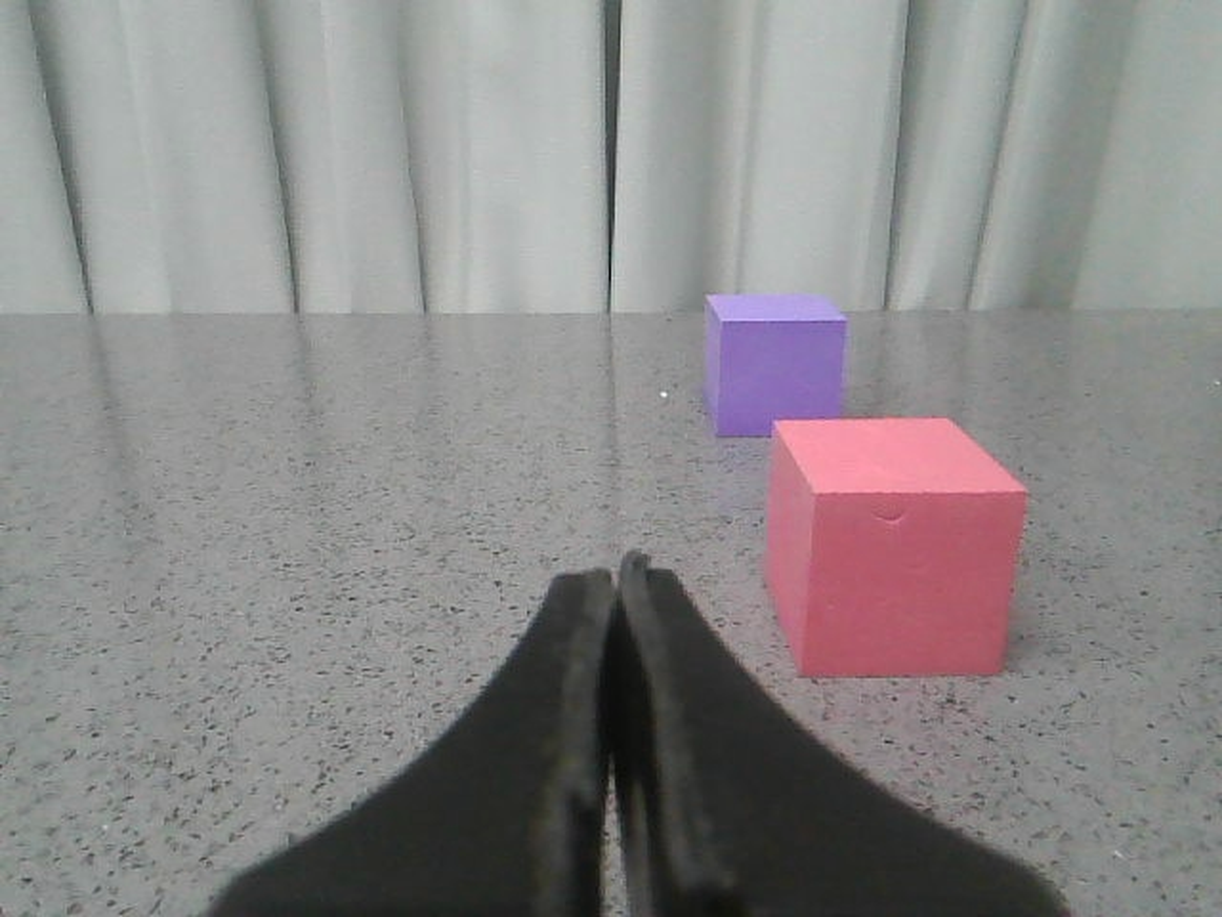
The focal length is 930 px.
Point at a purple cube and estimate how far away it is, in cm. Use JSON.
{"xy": [774, 348], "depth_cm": 45.3}
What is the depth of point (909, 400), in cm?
52.4
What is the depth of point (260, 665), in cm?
28.7
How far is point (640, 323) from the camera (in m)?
0.69
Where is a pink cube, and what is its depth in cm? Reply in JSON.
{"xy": [892, 514], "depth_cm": 26.2}
